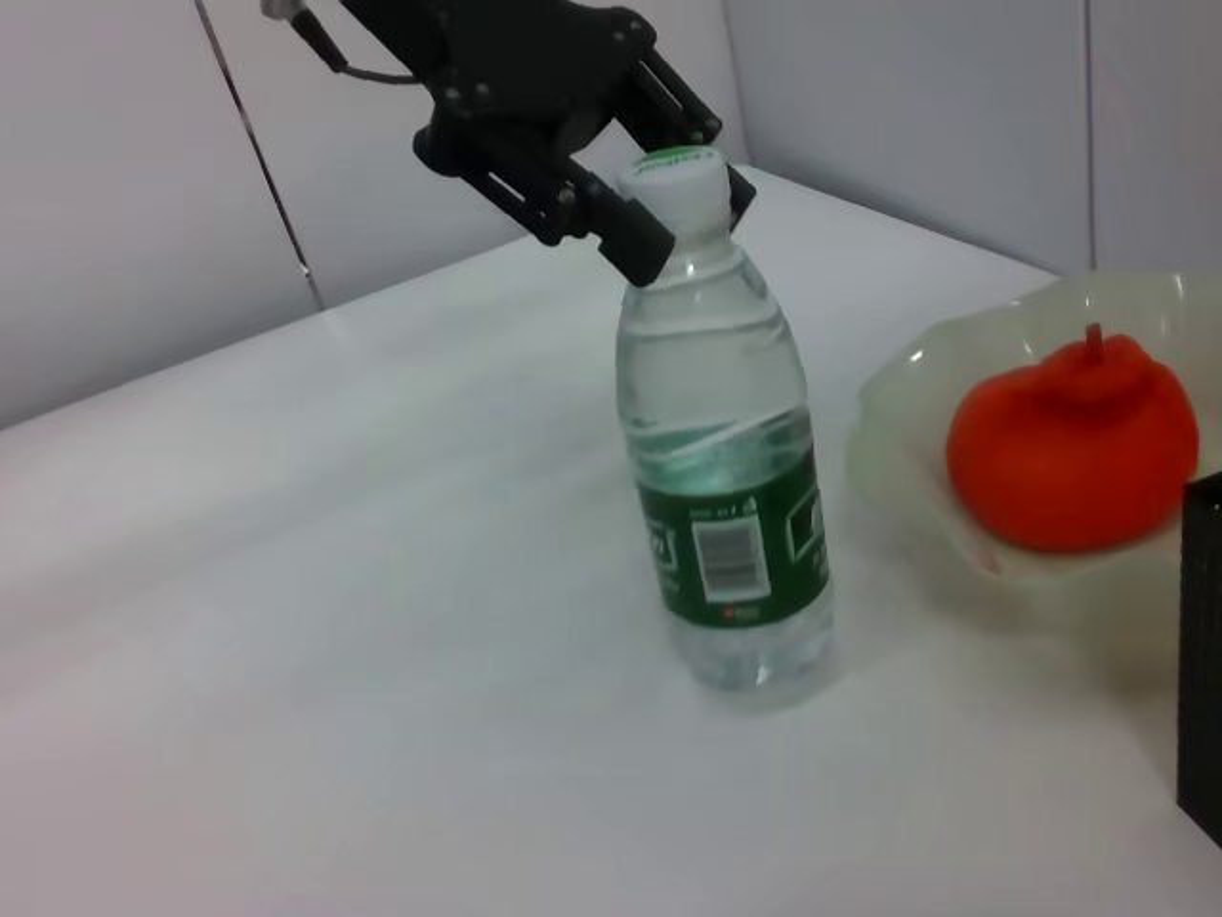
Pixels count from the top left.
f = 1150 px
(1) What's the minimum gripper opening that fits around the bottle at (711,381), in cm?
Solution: 5.9
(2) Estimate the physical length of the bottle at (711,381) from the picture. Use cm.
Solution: 18.6
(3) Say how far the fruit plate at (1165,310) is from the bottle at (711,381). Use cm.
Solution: 23.7
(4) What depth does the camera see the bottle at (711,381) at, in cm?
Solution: 35.2
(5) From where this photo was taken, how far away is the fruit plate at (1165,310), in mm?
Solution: 480
